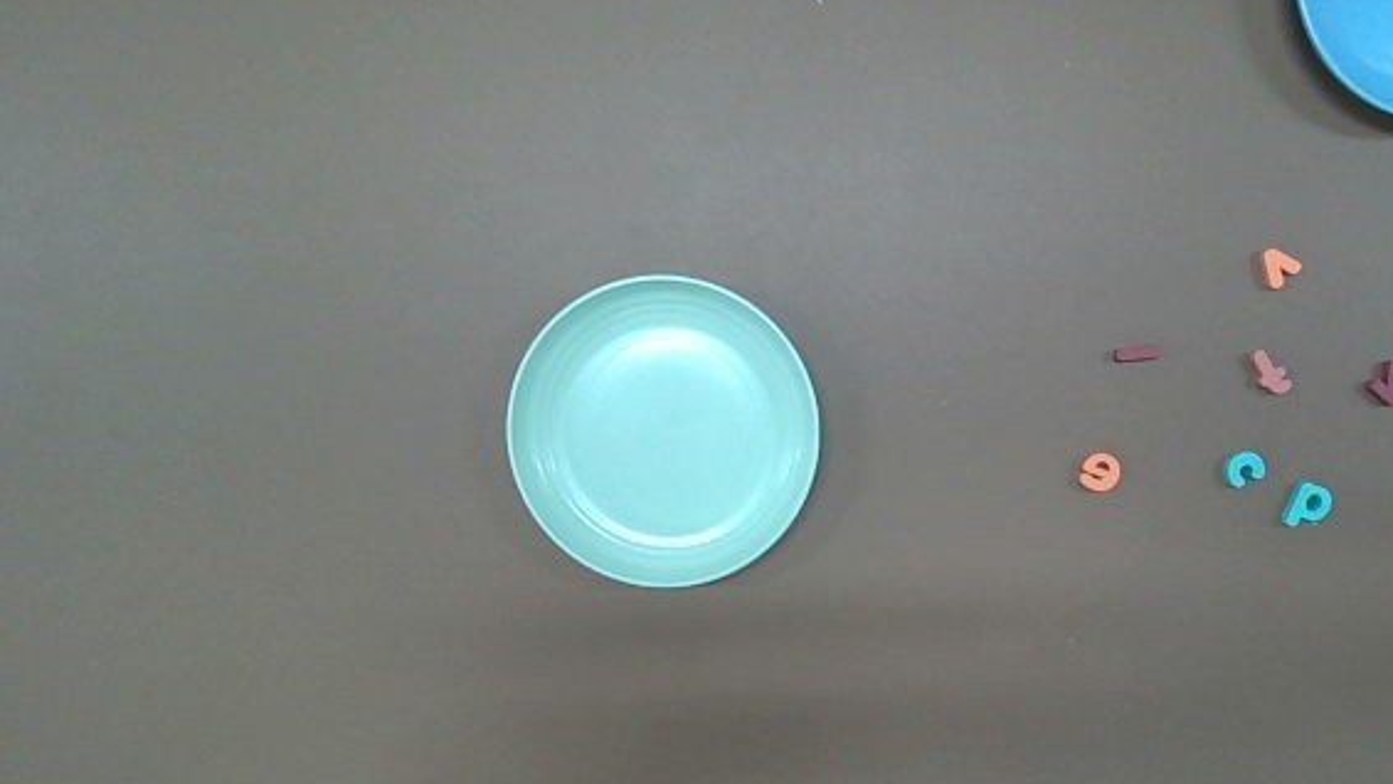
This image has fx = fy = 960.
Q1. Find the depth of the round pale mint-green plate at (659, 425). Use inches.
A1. 24.4in

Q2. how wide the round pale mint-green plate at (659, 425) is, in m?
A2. 0.196m

